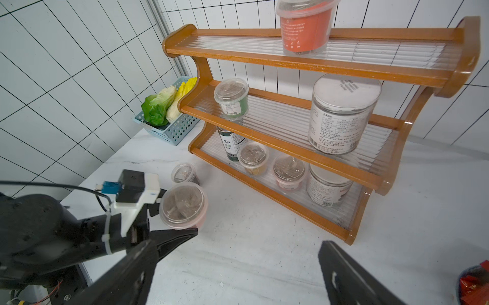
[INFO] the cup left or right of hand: left
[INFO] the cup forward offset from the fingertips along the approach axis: 16.6 cm
